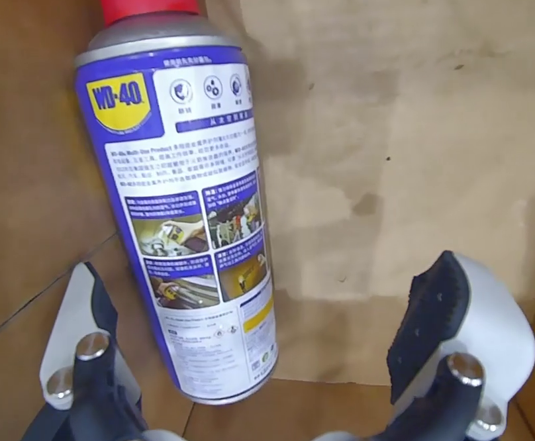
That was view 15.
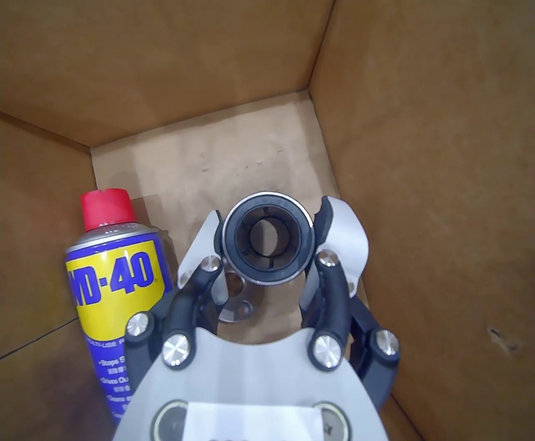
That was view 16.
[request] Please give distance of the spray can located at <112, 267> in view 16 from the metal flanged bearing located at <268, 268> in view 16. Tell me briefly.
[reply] Looks like 9.8 centimetres.
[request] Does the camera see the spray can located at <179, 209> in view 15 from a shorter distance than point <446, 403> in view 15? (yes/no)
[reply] No.
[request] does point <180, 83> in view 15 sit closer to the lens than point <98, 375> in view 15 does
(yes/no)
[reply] No.
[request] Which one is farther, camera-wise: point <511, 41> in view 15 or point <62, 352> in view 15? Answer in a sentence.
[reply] Point <511, 41> in view 15 is the more distant one.
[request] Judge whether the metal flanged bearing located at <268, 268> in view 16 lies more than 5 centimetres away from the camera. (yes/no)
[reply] Yes.
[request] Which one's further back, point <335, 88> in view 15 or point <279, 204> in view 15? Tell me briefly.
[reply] Point <279, 204> in view 15.
